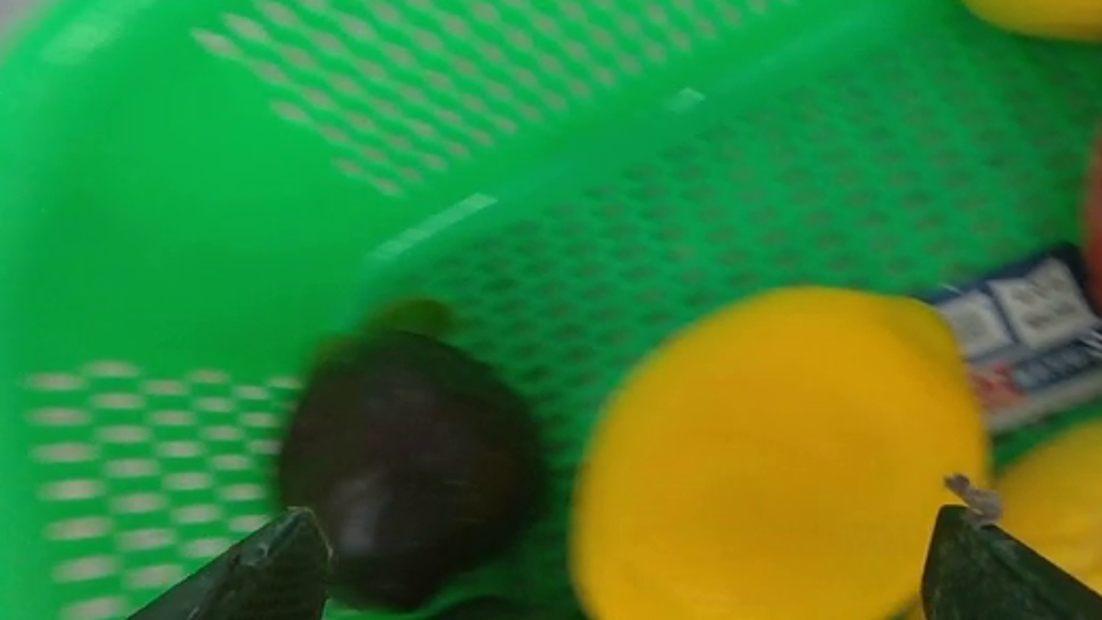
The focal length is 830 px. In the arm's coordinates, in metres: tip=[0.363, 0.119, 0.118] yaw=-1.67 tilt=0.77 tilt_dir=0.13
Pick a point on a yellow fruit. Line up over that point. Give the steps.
Yellow fruit: at (779, 476)
Spot straight below the gripper: (686, 539)
Offset right in the picture: about 0.016 m
Offset up in the picture: about 0.011 m
Picture right, in the arm's axes = (cos(yaw), sin(yaw)) = (cos(-1.67), sin(-1.67)) = (-0.099, -0.995)
Picture up, in the arm's axes = (-sin(yaw), cos(yaw)) = (0.995, -0.099)
Move = offset right * picture right + offset up * picture up = 0.016 * (-0.099, -0.995) + 0.011 * (0.995, -0.099) = (0.009, -0.017) m
Target = tip + move = (0.363, 0.119) + (0.009, -0.017) = (0.372, 0.102) m
Distance to move = sqrt(0.009^2 + (-0.017)^2) = 0.019 m
Lined up already (within 0.02 m)? 0.019 < 0.02, so yes
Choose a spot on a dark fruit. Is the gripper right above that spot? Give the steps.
Dark fruit: at (406, 465)
Spot straight below the gripper: (686, 539)
Offset right in the picture: about -0.055 m
Offset up in the picture: about 0.013 m
Picture right, in the arm's axes = (cos(yaw), sin(yaw)) = (cos(-1.67), sin(-1.67)) = (-0.099, -0.995)
Picture up, in the arm's axes = (-sin(yaw), cos(yaw)) = (0.995, -0.099)
Move = offset right * picture right + offset up * picture up = -0.055 * (-0.099, -0.995) + 0.013 * (0.995, -0.099) = (0.018, 0.053) m
Target = tip + move = (0.363, 0.119) + (0.018, 0.053) = (0.381, 0.172) m
Distance to move = sqrt(0.018^2 + 0.053^2) = 0.056 m
Lined up (within 0.02 m)? 0.056 >= 0.02, so no
